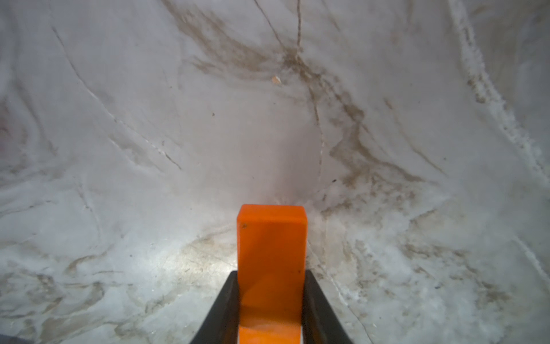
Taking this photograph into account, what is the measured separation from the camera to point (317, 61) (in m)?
0.111

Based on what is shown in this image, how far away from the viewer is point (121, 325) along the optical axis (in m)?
0.138

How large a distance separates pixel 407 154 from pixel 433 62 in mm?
50

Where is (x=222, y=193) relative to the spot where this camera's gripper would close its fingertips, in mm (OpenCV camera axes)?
(-31, -37, 27)

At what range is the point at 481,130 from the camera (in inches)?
4.60

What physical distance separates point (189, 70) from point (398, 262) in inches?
6.89

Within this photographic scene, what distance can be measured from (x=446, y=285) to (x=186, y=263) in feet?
0.586

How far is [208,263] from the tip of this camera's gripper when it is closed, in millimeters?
56

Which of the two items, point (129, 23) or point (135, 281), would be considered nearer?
point (129, 23)

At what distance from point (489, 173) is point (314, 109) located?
0.386ft

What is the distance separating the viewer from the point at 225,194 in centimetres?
12.3

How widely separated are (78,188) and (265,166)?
0.120m

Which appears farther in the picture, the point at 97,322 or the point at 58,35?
the point at 97,322

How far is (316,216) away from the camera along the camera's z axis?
0.125 m

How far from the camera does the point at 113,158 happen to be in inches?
4.70

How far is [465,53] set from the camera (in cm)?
11.0

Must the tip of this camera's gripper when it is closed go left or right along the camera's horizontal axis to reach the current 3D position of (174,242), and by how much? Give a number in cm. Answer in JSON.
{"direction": "left", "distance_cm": 6.5}

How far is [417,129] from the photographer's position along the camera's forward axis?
117 millimetres

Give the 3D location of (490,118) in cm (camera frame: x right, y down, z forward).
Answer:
(13.2, -2.9, 11.6)

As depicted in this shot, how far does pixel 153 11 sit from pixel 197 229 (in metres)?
0.121

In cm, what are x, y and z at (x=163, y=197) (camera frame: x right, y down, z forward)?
(-6.9, 1.6, 12.3)

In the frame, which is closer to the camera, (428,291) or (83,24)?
(83,24)

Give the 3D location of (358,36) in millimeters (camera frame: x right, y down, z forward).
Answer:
(50, -71, 109)

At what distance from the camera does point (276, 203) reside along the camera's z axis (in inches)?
4.84

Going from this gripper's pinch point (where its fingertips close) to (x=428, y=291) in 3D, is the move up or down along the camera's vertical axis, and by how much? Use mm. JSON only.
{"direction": "down", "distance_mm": 27}
